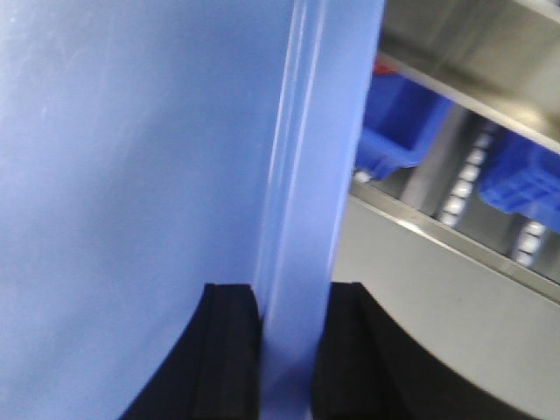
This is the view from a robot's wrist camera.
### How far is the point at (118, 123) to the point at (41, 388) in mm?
101 millimetres.

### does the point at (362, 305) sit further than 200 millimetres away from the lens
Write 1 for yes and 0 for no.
0

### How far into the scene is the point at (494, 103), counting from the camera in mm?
281 millimetres.

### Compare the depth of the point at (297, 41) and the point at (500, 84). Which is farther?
The point at (500, 84).

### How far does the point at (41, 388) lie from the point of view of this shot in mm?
161 millimetres.

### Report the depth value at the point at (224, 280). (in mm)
152 millimetres.

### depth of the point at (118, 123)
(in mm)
154 millimetres.

